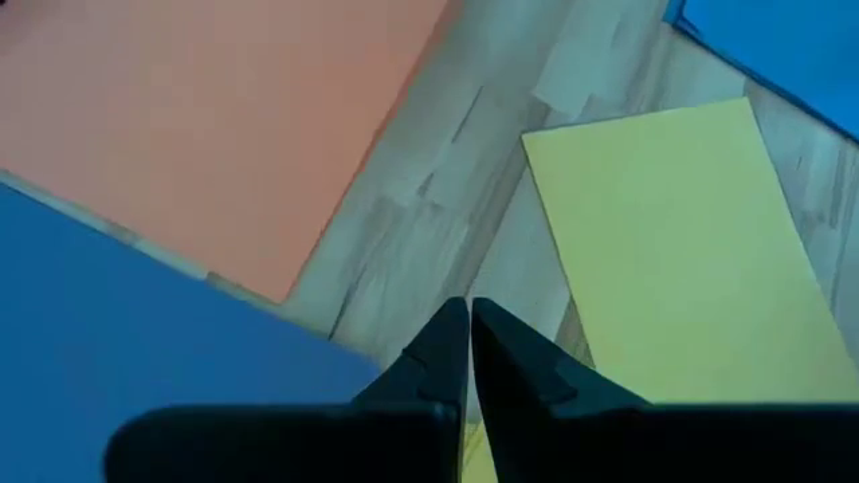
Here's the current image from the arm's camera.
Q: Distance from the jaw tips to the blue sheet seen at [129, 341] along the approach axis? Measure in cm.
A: approximately 10.8 cm
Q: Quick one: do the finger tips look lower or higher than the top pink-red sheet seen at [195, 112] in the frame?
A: lower
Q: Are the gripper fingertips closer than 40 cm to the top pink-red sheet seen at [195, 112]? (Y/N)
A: Y
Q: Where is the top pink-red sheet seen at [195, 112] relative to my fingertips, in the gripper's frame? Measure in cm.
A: left: 16.2 cm; up: 4.2 cm; forward: 19.0 cm
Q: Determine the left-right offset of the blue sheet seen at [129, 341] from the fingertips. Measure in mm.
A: left: 177 mm
